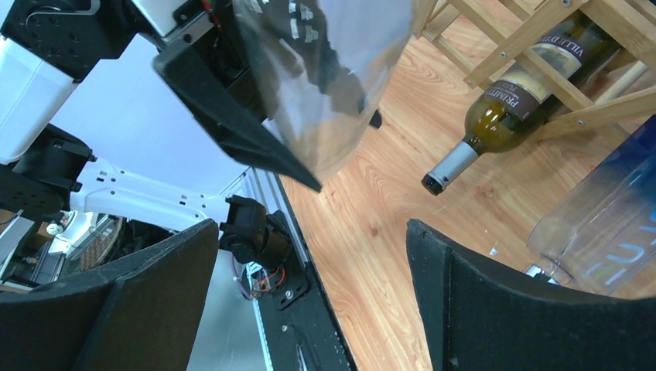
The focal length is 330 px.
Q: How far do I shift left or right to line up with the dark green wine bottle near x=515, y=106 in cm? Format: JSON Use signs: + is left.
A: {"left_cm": -21}
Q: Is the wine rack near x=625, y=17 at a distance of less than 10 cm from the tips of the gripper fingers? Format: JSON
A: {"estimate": false}
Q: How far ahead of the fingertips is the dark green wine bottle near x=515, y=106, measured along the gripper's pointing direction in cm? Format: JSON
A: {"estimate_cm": 22}
